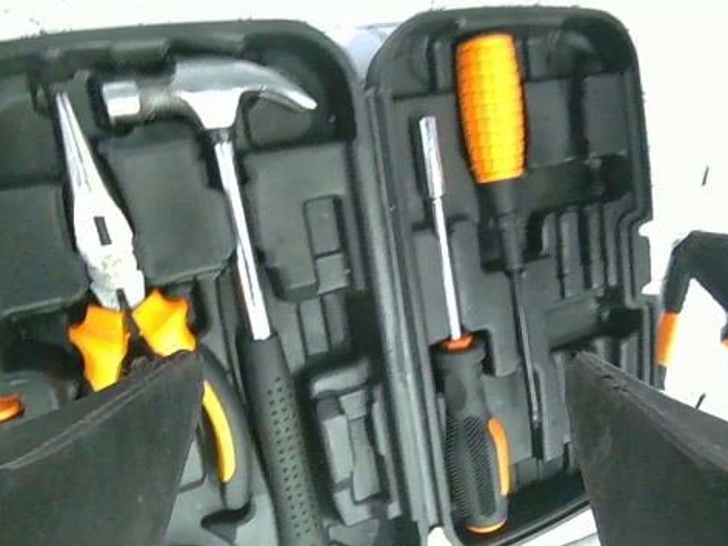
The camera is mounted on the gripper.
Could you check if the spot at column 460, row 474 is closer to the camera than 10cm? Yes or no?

No

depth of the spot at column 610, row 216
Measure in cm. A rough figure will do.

Depth: 30cm.

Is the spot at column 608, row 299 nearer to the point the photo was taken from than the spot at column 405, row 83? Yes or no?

No

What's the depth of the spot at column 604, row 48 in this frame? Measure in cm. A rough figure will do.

Roughly 29cm from the viewpoint.

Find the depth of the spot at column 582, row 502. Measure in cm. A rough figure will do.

About 31cm from the camera.

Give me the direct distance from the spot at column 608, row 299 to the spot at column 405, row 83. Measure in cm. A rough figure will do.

approx 16cm

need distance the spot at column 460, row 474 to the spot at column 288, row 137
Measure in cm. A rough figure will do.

17cm

